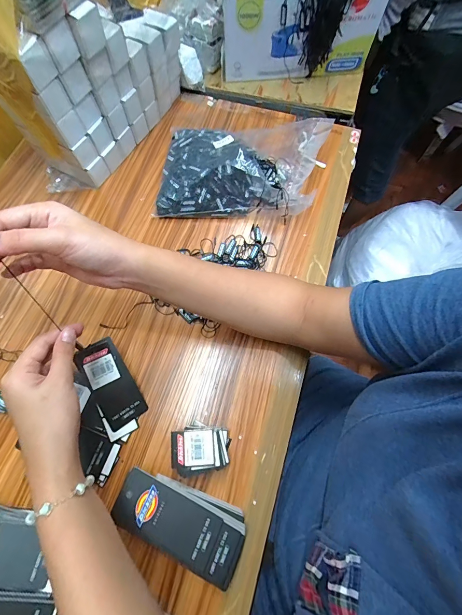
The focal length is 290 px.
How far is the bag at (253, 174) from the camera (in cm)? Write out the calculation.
Opposite edges: (155, 215), (332, 123)
Actual size ~ 32.7 cm
Apparent size = sqrt((332 - 155)**2 + (215 - 123)**2) = 199 px
Distance from the camera = focal length * actual size / apparent size = 290 * 32.7 / 199 = 47.7 cm
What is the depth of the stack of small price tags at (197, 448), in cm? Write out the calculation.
Opposite edges: (170, 451), (228, 451)
Actual size ~ 6.9 cm
Apparent size = 228 - 170 = 58 px
Distance from the camera = focal length * actual size / apparent size = 290 * 6.9 / 58 = 34.5 cm
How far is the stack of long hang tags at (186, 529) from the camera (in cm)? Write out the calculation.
Opposite edges: (118, 495), (240, 557)
Actual size ~ 14.9 cm
Apparent size = sqrt((240 - 118)**2 + (557 - 495)**2) = 137 px
Distance from the camera = focal length * actual size / apparent size = 290 * 14.9 / 137 = 31.5 cm
